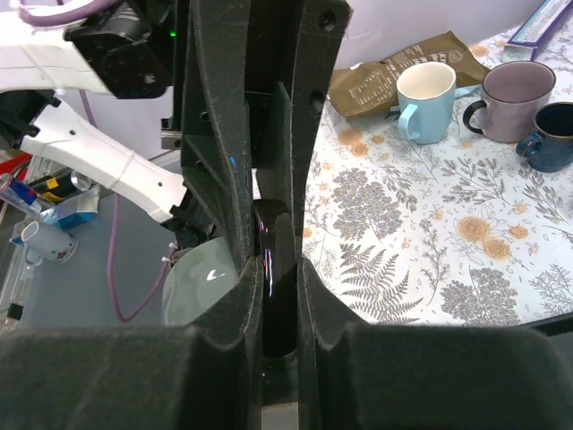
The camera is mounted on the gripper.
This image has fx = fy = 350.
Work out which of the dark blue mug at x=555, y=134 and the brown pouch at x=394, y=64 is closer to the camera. Closer: the dark blue mug
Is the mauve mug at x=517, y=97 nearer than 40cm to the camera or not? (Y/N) N
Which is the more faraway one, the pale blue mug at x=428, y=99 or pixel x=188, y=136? The more distant is the pale blue mug at x=428, y=99.
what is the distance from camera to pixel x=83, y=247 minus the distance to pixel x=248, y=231 Roughly 60.3cm farther from the camera.
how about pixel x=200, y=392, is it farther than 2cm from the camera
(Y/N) Y
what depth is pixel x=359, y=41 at 69.2cm, roughly.
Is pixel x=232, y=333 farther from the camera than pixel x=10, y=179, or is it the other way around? Pixel x=10, y=179 is further away.
